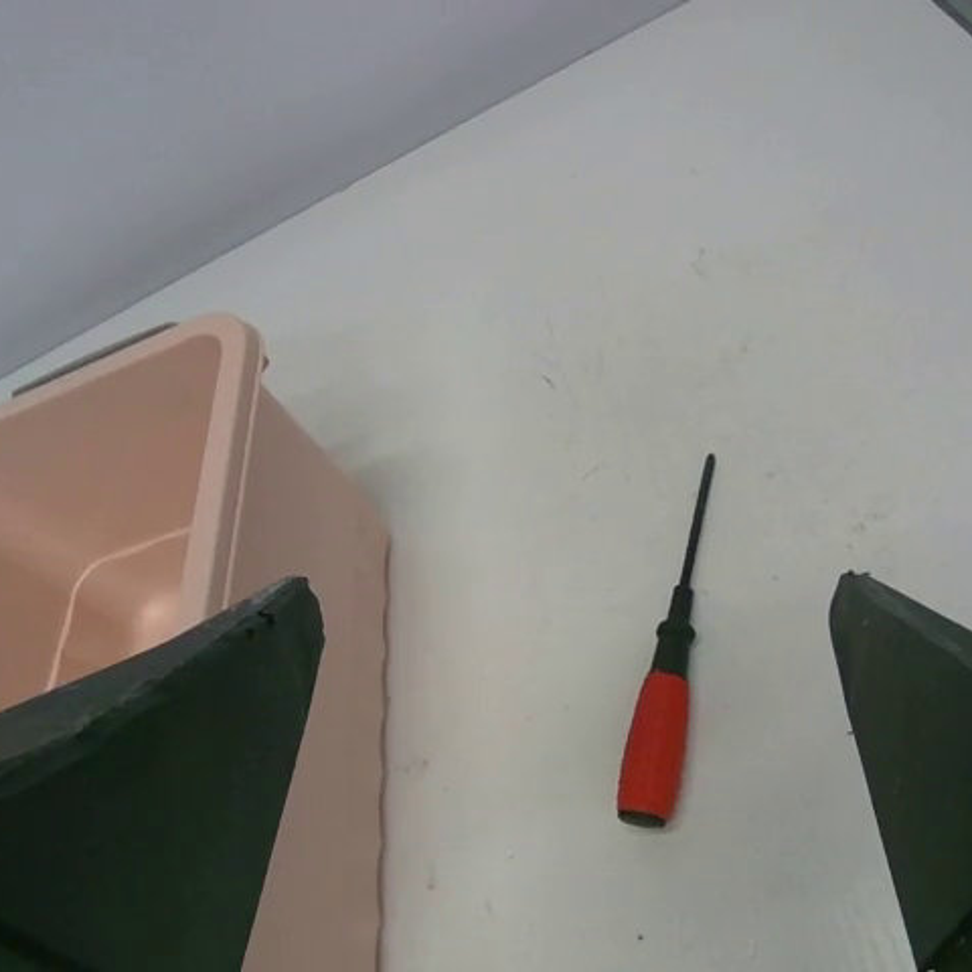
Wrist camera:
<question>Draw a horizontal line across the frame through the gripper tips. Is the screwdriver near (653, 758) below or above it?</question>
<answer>below</answer>
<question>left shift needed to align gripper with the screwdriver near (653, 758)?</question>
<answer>nope</answer>
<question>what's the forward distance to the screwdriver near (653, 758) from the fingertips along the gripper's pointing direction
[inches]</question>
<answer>approximately 2.0 in</answer>
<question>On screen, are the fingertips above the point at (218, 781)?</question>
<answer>yep</answer>
